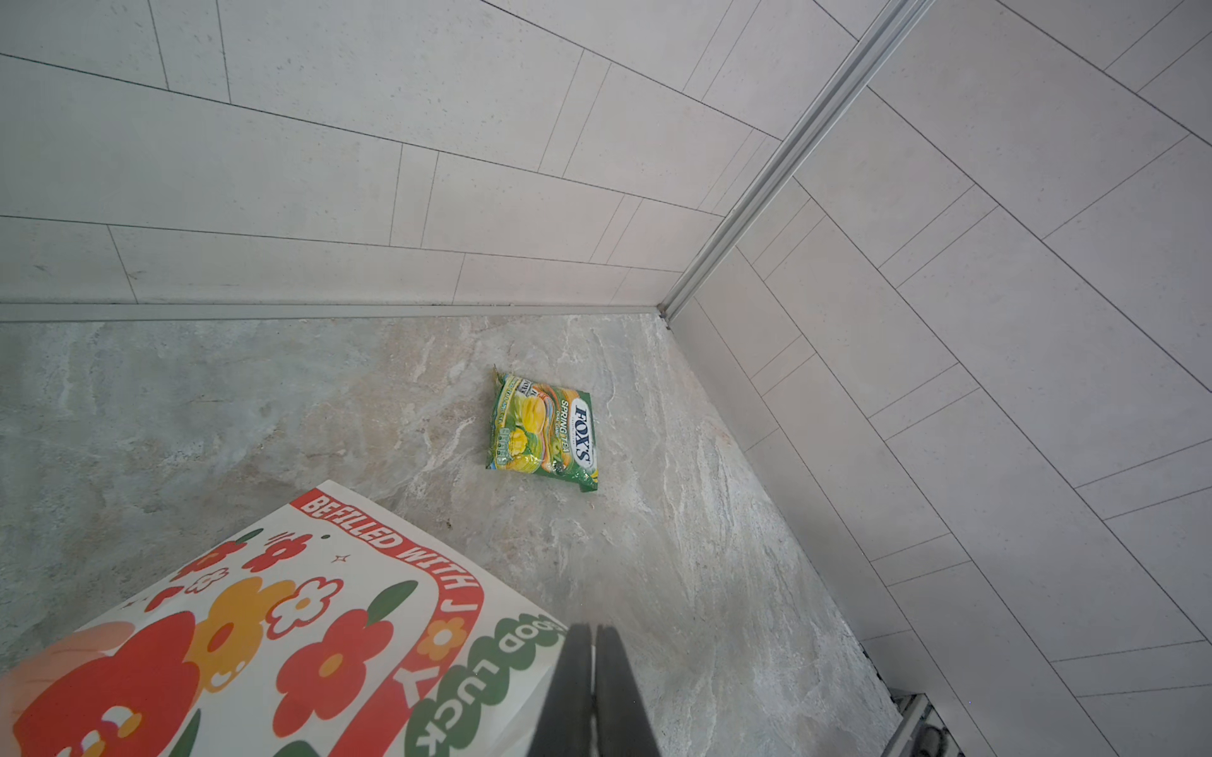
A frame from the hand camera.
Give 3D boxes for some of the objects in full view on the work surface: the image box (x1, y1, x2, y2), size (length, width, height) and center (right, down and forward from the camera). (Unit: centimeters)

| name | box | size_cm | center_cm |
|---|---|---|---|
| green candy packet | [487, 370, 598, 491] | [13.8, 11.8, 3.6] | [-7.8, 6.7, 53.4] |

